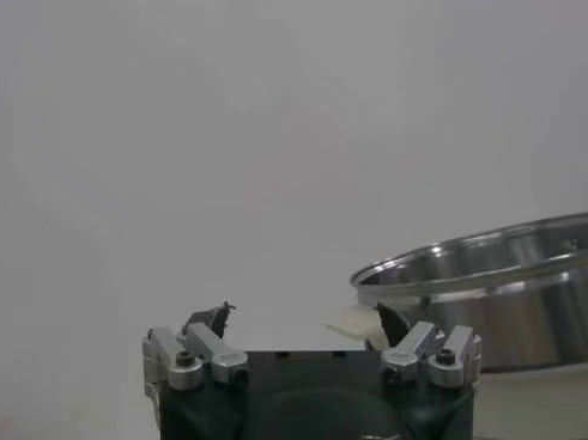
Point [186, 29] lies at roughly 0.590 m from the camera.
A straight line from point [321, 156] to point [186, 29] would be 0.287 m long.
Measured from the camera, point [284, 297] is 0.666 m away.
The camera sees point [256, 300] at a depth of 0.656 m.
